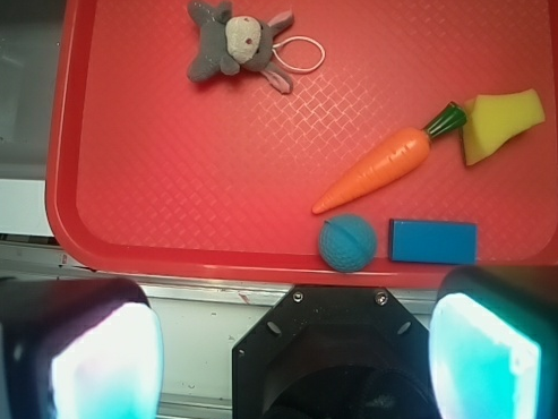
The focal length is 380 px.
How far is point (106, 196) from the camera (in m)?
0.295
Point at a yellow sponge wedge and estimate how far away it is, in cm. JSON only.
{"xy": [500, 119], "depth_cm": 25.7}
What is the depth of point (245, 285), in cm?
28.2
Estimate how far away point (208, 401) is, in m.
0.278
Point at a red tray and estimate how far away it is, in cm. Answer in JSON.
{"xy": [165, 217], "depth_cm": 29.2}
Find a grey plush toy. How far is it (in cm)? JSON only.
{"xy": [235, 44], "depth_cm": 26.8}
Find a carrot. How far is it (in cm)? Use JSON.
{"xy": [378, 165], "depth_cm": 27.4}
